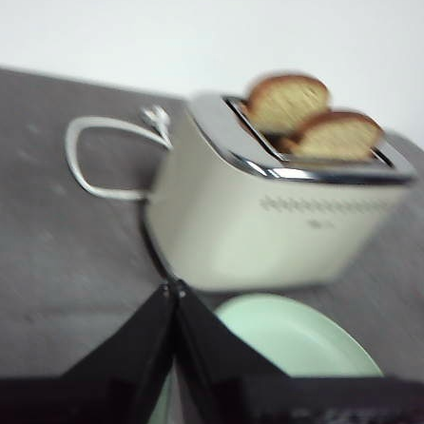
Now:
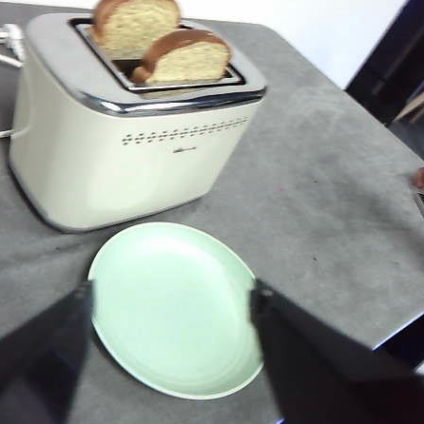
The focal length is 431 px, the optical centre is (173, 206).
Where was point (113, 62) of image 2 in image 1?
[261, 133]
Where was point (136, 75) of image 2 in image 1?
[282, 145]
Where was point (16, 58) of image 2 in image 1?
[159, 135]
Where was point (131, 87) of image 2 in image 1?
[277, 155]
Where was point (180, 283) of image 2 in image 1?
[298, 370]
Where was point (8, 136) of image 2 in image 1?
[145, 198]
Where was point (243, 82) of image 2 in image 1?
[389, 166]
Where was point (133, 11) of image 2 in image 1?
[285, 92]
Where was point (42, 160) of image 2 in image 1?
[178, 215]
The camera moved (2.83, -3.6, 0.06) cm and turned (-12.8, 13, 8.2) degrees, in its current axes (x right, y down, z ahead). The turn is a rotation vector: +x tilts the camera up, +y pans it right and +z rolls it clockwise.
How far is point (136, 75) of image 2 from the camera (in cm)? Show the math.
Match in image 1: (282, 145)
Lens distortion: small
With the camera's turn undone = (282, 145) rotated by (12.8, -13, -8.2) degrees = (168, 36)
Parallax in y = 36 − 75 = -39 px
Pixels from centre = 36 − 206 = -170 px
Depth = (focal length × move down − pixels from centre × move ahead) / parallax = (431 × (-3.6) − (-170) × 0.06) / (-39) = (-1551.6 − (-10.2)) / (-39) = -1541.4 / (-39) = 39.5 cm
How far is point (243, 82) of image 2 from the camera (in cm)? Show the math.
Match in image 1: (389, 166)
Lens distortion: small
With the camera's turn undone = (389, 166) rotated by (12.8, -13, -8.2) degrees = (271, 49)
Parallax in y = 49 − 82 = -33 px
Pixels from centre = 49 − 206 = -157 px
Depth = (focal length × move down − pixels from centre × move ahead) / parallax = (431 × (-3.6) − (-157) × 0.06) / (-33) = (-1551.6 − (-9.42)) / (-33) = -1542.18 / (-33) = 46.7 cm
